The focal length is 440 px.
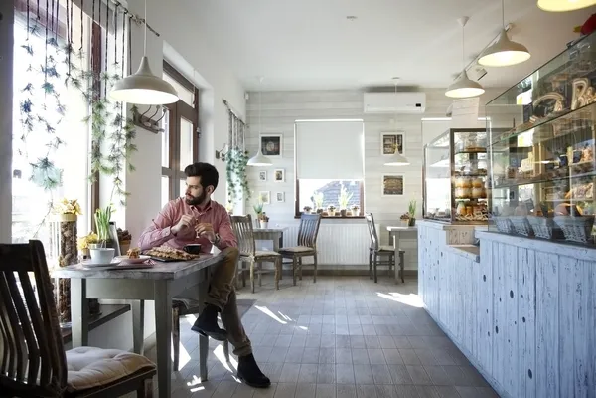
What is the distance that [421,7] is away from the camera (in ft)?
14.7

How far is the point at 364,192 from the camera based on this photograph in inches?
294

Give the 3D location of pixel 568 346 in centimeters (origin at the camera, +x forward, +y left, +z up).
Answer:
(177, -109, -59)

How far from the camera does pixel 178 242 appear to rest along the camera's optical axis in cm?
286

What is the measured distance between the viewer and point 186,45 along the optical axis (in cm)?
442

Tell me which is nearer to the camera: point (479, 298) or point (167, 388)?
point (167, 388)

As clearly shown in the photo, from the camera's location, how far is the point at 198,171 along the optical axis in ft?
9.31

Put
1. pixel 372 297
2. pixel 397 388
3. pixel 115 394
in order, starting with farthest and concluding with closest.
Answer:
pixel 372 297, pixel 397 388, pixel 115 394

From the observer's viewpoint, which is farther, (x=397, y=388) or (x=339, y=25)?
(x=339, y=25)

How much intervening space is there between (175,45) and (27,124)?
88.1 inches

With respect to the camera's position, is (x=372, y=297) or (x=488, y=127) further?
(x=372, y=297)

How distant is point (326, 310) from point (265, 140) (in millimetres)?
3717

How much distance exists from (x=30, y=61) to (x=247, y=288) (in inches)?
171

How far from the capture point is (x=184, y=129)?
16.7ft

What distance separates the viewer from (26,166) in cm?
230

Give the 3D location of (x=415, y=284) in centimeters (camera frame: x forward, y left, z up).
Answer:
(643, -172, -124)

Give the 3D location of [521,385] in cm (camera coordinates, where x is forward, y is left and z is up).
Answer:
(220, -112, -93)

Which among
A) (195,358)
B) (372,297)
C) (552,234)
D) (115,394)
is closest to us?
(115,394)

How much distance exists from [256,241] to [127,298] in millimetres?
5100

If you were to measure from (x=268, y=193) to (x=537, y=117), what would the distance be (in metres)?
5.50

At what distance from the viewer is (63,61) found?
2.46 metres

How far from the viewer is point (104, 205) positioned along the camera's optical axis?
3078 millimetres

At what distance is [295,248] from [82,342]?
4.54m
